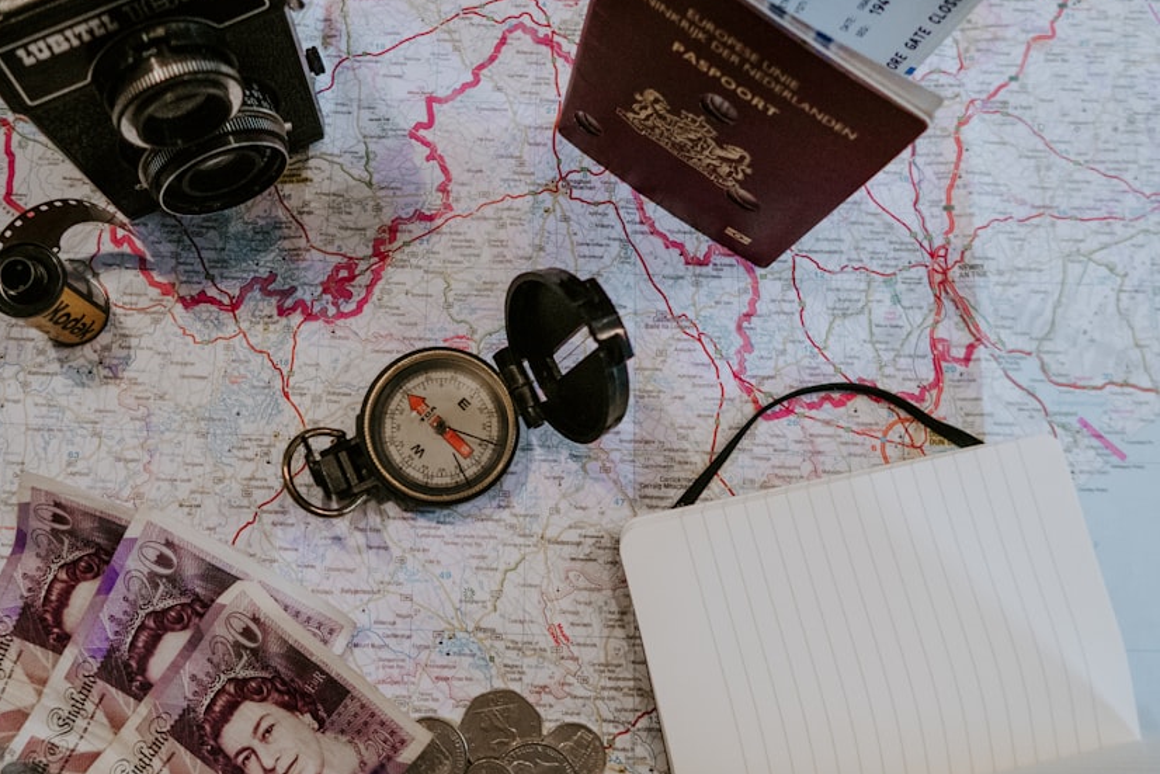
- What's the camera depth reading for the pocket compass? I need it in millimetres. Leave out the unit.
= 342
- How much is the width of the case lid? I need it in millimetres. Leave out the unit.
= 52
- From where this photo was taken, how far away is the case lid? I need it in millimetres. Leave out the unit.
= 330
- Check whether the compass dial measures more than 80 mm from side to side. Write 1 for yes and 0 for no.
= 0
